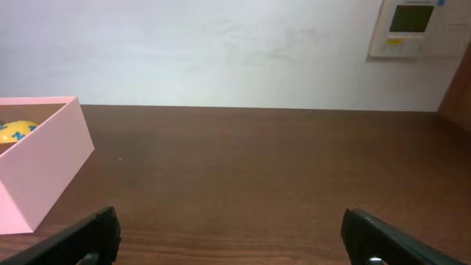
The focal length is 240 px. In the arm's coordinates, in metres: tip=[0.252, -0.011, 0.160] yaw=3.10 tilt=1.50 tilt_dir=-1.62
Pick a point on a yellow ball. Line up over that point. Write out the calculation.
Yellow ball: pixel (15, 129)
Where the gripper would land: below the image
Gap right in the image ≈ -0.333 m
Gap up in the image ≈ 0.250 m
Image right, in the arm's axes = (cos(yaw), sin(yaw)) = (cos(3.10), sin(3.10)) = (-0.999, 0.042)
Image up, in the arm's axes = (-sin(yaw), cos(yaw)) = (-0.042, -0.999)
Move = gap right · image right + gap up · image up = -0.333 · (-0.999, 0.042) + 0.250 · (-0.042, -0.999) = (0.322, -0.264) m
New position = tip + move = (0.252, -0.011) + (0.322, -0.264) = (0.574, -0.275) m
Length of the move = √(0.322² + (-0.264)²) = 0.416 m
Already lined up (within 0.02 m)? 0.416 ≥ 0.02, so no
